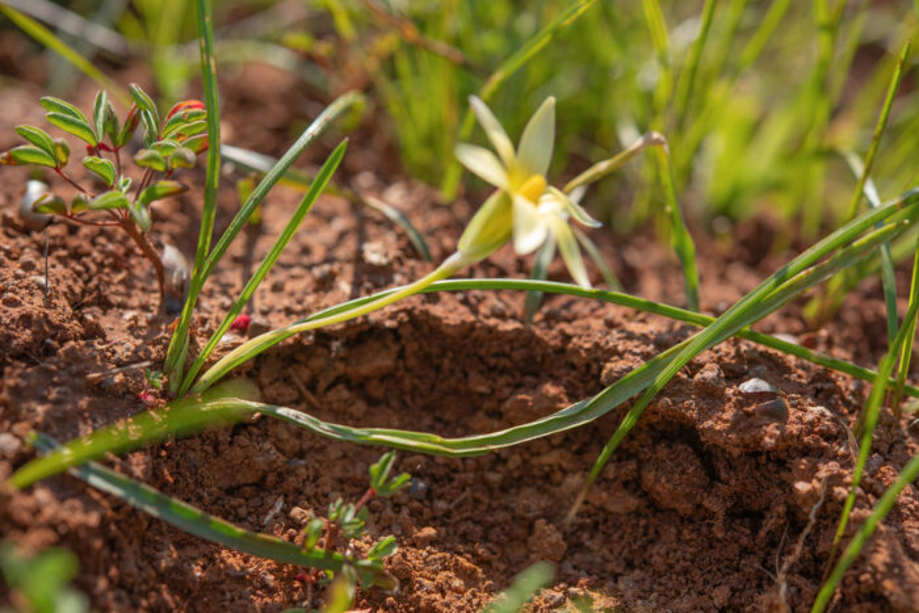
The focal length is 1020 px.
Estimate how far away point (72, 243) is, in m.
0.160
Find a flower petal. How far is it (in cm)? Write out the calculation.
Pixel: (538, 139)
Edge pixels: (531, 173), (549, 96)
Apparent size = √((549 - 531)² + (173 - 96)²) = 79 px
Real size ≈ 1.0 cm
Depth = focal length × real size / apparent size = 1020 × 1.0 / 79 = 12.9 cm
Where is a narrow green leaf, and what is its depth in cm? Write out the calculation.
Pixel: (213, 524)
Edge pixels: (34, 443), (389, 584)
Apparent size = √((389 - 34)² + (584 - 443)²) = 382 px
Real size ≈ 4.7 cm
Depth = focal length × real size / apparent size = 1020 × 4.7 / 382 = 12.5 cm
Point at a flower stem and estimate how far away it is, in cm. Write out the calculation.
Pixel: (314, 324)
Edge pixels: (180, 390), (466, 261)
Apparent size = √((466 - 180)² + (390 - 261)²) = 314 px
Real size ≈ 4.4 cm
Depth = focal length × real size / apparent size = 1020 × 4.4 / 314 = 14.3 cm
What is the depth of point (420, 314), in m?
0.163
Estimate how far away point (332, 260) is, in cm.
17.2
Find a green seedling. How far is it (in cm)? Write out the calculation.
Pixel: (352, 525)
Edge pixels: (307, 599), (394, 452)
Apparent size = √((394 - 307)² + (599 - 452)²) = 171 px
Real size ≈ 2.2 cm
Depth = focal length × real size / apparent size = 1020 × 2.2 / 171 = 13.1 cm
